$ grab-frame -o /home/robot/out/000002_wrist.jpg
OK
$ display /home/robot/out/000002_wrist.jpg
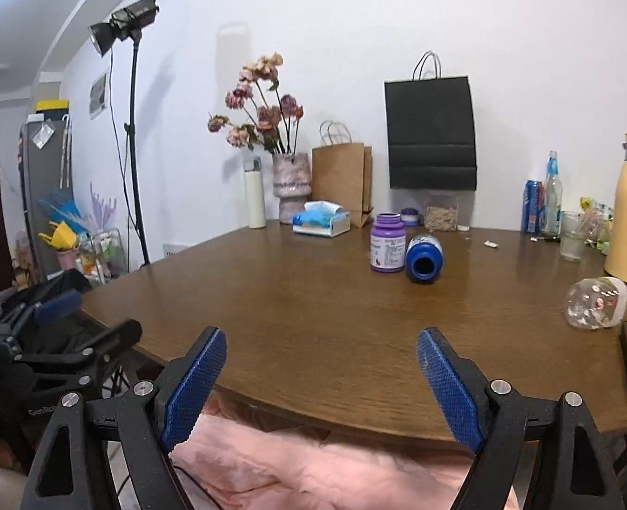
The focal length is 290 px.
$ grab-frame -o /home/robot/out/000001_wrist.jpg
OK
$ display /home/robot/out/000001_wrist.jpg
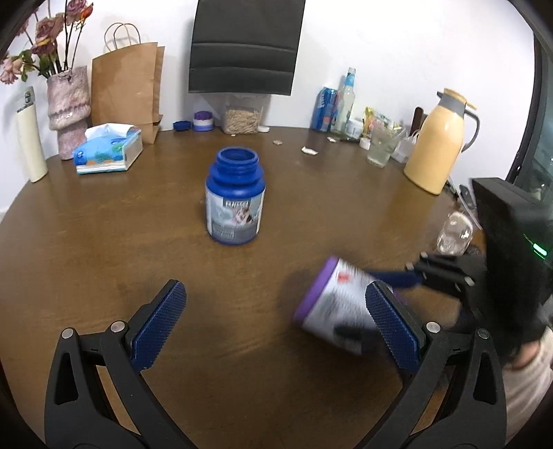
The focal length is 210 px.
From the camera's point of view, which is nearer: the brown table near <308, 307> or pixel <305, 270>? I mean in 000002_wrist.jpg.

The brown table near <308, 307>, by the look of it.

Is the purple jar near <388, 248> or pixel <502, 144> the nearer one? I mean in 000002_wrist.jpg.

The purple jar near <388, 248> is nearer.

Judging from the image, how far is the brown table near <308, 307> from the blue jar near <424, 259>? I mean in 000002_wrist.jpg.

It's about 20.5 cm.

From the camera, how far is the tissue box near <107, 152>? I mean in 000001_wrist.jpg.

Close to 28.7 cm.

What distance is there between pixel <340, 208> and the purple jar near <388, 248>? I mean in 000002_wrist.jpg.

My estimate is 33.2 cm.

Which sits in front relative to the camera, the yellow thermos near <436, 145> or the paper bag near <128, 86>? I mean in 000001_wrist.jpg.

The paper bag, by the look of it.

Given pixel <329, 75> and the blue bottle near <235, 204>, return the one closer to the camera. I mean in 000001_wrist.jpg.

The blue bottle near <235, 204>, I think.

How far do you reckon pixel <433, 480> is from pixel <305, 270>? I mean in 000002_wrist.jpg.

Roughly 41.8 cm in a straight line.

